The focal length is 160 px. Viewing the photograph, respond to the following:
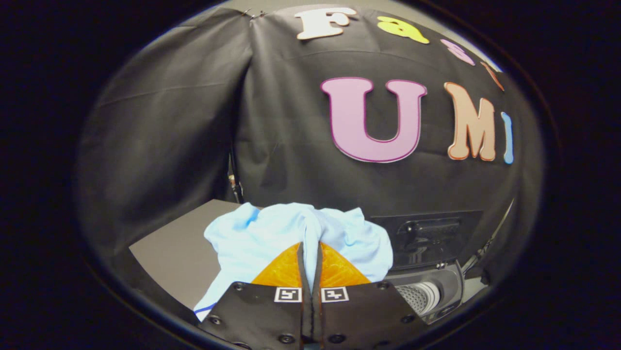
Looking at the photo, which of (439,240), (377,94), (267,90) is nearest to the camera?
(439,240)

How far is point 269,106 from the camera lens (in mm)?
429

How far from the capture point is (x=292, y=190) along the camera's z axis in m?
0.55

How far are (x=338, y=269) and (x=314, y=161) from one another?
0.43 meters

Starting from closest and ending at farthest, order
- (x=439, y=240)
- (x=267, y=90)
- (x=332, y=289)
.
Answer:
(x=332, y=289) → (x=439, y=240) → (x=267, y=90)

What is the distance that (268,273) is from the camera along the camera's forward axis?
0.08 metres

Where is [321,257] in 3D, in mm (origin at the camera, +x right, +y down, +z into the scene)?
(5, 64, 105)

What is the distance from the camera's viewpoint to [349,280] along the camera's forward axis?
7.4cm

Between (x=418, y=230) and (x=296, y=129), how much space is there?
46.1 centimetres

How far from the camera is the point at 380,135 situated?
1.362 ft

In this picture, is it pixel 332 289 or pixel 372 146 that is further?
pixel 372 146

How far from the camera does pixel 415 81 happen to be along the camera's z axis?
30.3 cm

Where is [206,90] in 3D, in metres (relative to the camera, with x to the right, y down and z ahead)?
(-0.289, -0.281, 0.279)

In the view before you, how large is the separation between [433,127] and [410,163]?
6.05 inches

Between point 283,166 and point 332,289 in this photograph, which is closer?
point 332,289

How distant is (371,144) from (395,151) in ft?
0.26

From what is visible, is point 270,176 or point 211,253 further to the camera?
point 270,176

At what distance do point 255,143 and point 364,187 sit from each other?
38.4 cm

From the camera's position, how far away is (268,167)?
0.50 meters

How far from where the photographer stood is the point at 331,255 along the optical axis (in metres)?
0.11

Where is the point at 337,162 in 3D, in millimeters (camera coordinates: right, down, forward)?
(72, -67, 481)

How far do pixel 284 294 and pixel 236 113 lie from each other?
53.7 cm

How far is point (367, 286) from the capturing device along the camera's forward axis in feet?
0.20
